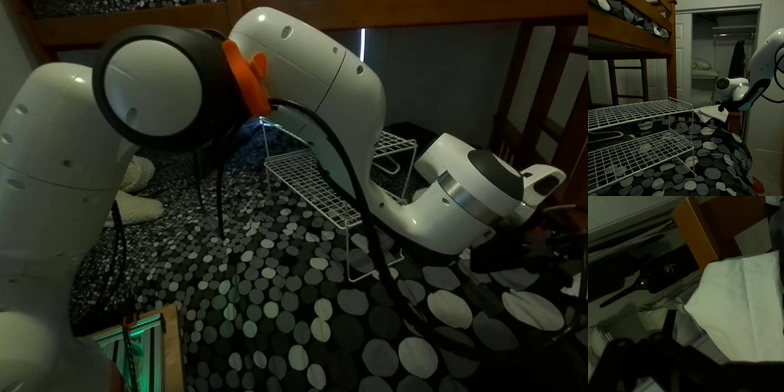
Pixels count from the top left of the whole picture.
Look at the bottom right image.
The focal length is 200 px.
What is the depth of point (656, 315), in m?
1.510
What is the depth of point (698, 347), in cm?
119.1
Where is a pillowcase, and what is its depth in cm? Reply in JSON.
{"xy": [742, 296], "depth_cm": 30.1}
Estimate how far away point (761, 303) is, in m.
0.295
